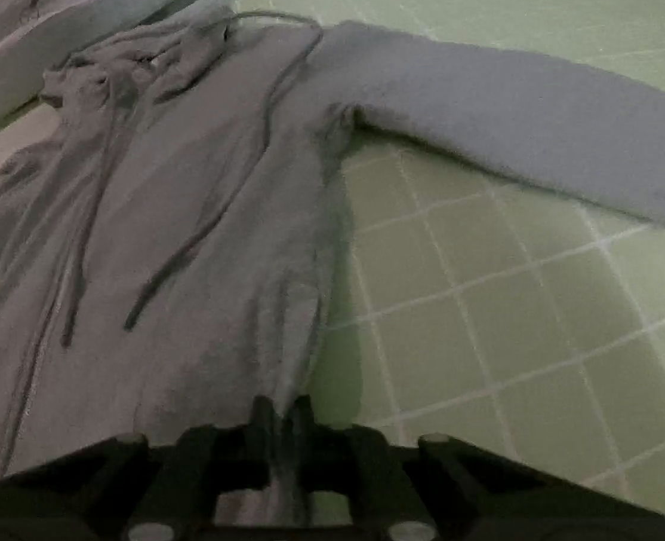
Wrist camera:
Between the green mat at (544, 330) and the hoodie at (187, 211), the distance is 0.198 m.
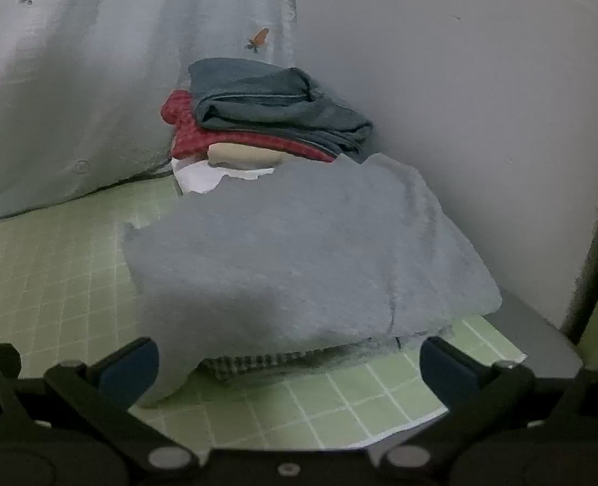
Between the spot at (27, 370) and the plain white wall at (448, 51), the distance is 0.593 m.
